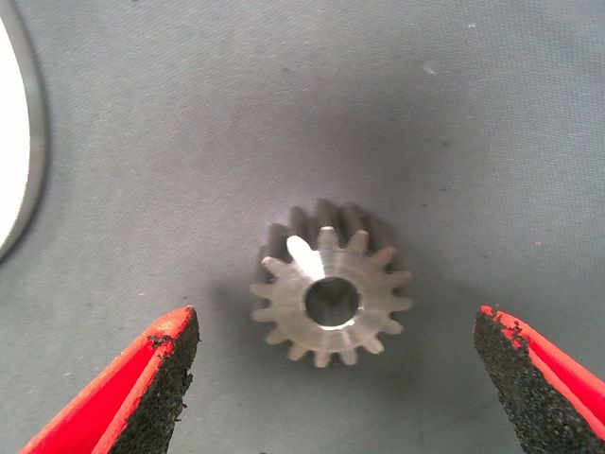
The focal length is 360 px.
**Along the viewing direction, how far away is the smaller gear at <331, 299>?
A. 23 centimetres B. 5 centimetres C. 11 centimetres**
C.

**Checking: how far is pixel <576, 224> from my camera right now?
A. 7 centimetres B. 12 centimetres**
B.

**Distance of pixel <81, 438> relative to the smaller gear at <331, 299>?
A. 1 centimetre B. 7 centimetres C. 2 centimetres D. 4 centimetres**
B.

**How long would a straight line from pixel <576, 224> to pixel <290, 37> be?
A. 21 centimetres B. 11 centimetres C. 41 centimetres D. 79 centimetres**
B.

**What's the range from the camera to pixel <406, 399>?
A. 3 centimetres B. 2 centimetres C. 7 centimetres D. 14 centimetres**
D.

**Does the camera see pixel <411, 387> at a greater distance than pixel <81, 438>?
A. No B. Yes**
B.

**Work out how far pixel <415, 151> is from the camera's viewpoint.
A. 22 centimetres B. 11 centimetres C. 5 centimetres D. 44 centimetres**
B.

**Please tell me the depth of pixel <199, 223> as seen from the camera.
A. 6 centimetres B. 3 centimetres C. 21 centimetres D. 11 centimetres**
D.

